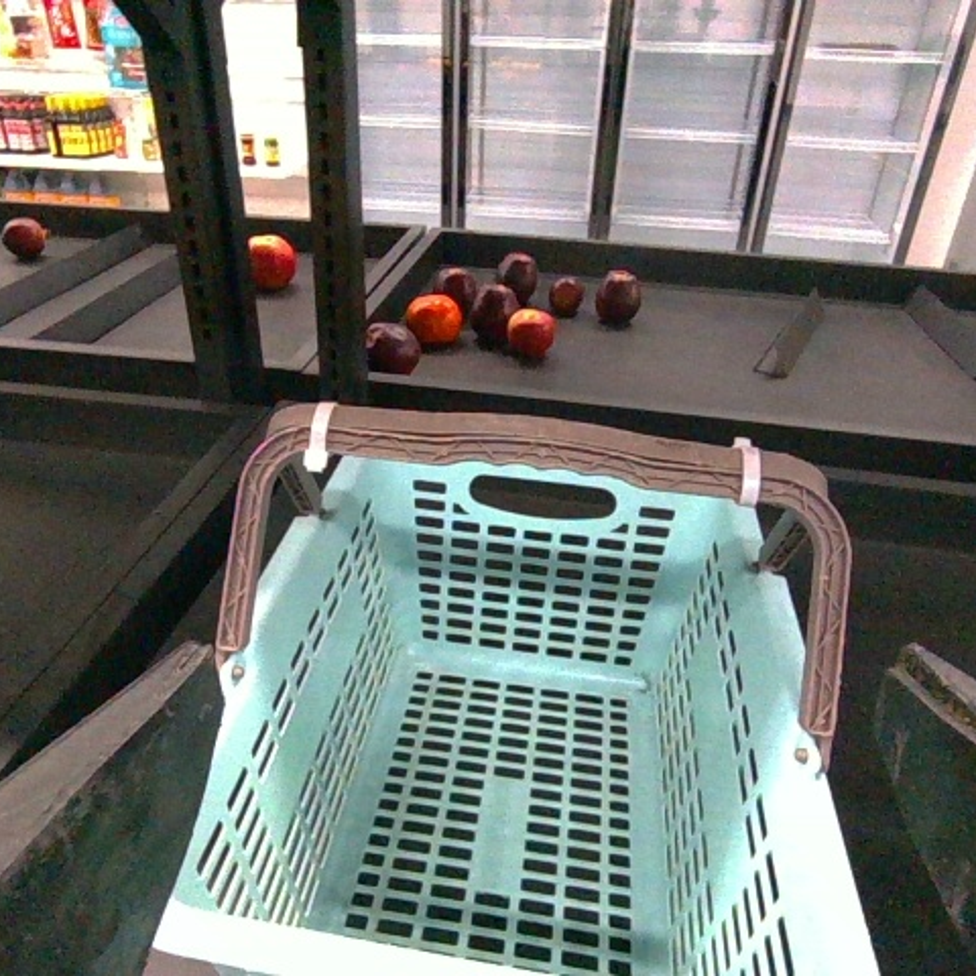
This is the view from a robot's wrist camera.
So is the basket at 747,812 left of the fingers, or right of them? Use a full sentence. Relative to the end effector, the basket at 747,812 falls on the right.
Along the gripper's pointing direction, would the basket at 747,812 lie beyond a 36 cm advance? No.
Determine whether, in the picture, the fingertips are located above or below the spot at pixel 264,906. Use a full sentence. The fingertips appear above the spot at pixel 264,906 in the picture.
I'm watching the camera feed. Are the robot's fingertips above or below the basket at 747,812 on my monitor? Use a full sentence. In the photo, the robot's fingertips are above the basket at 747,812.
